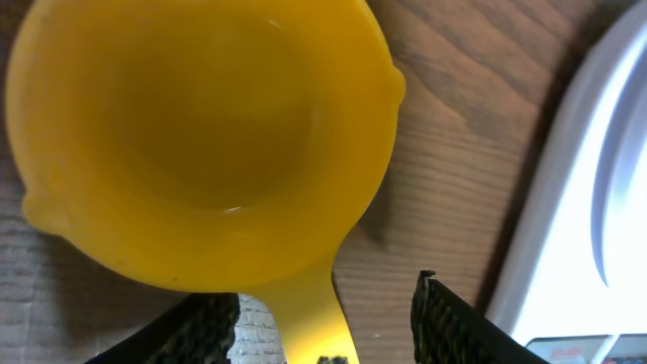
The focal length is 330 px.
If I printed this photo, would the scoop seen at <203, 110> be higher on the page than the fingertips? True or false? True.
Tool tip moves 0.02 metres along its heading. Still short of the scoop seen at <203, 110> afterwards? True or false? false
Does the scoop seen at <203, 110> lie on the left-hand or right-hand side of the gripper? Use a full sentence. To bring the tool in line with the scoop seen at <203, 110>, nudge it left.
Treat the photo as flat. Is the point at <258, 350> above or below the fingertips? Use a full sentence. The point at <258, 350> appears below the fingertips in the photo.
